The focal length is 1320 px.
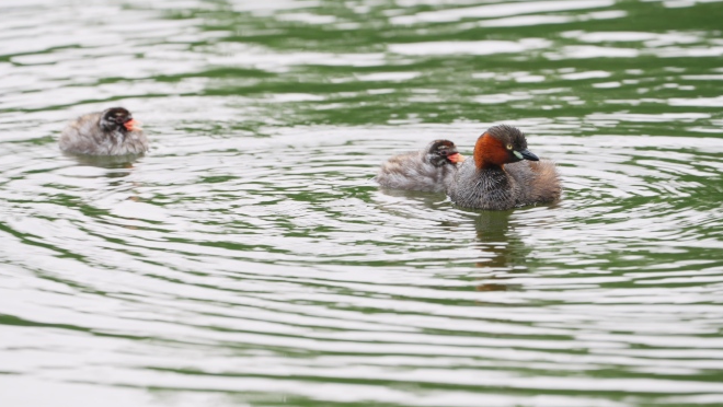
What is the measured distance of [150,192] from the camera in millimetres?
11091

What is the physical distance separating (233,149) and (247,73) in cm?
339

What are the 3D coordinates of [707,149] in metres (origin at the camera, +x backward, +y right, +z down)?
(-11.72, 3.07, -0.48)

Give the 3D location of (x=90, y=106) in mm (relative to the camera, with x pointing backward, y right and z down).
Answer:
(-14605, -3008, -1076)

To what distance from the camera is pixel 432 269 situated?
8.48 meters

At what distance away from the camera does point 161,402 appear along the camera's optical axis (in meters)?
6.63

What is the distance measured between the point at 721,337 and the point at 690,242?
1885 mm

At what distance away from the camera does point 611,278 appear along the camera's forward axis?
26.8 feet

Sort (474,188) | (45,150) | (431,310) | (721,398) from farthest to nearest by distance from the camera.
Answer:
(45,150)
(474,188)
(431,310)
(721,398)

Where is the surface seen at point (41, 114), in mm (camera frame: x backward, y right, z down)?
(-14221, -3462, -965)

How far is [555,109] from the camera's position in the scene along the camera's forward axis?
44.1 feet

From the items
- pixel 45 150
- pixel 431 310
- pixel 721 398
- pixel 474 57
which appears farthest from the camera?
pixel 474 57

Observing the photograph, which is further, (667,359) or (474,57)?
(474,57)

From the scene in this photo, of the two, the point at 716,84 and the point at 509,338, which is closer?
the point at 509,338

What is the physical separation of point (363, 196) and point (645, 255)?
9.49ft

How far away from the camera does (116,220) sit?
9.98 metres

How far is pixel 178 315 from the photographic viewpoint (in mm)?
7775

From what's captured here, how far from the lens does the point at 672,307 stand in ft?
24.9

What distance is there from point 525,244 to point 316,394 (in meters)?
2.97

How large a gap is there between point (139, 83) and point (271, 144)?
3439 mm

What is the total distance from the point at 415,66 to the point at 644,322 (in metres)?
8.50

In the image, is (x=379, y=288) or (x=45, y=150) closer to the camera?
(x=379, y=288)

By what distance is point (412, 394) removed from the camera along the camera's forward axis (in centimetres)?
657
